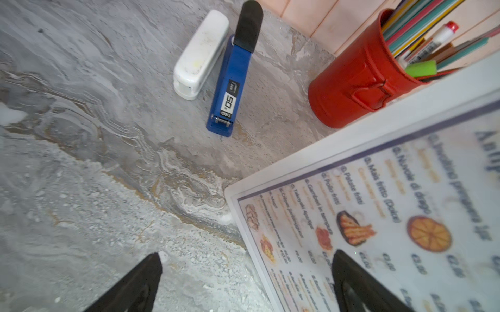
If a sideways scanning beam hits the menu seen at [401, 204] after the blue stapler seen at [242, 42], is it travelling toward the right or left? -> right
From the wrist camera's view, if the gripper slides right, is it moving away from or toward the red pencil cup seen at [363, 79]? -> toward
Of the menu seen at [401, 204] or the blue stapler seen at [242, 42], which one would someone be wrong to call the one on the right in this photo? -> the blue stapler
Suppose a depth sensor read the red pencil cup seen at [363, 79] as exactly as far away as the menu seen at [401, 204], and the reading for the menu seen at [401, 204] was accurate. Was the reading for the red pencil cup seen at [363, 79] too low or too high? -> too low
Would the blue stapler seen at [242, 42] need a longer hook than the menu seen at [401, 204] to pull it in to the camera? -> yes
